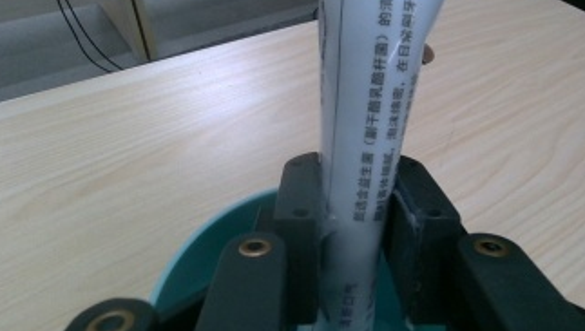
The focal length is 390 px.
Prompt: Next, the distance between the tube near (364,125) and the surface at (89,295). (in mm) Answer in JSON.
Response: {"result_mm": 181}

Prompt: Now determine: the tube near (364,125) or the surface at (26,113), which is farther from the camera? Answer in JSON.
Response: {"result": "surface at (26,113)"}

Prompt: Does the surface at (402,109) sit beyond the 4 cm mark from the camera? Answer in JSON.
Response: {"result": true}

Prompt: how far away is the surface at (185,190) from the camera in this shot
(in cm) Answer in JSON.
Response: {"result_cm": 24.5}

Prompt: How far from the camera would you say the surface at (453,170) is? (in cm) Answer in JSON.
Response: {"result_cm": 26.3}

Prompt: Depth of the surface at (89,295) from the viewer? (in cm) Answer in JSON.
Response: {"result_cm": 20.0}

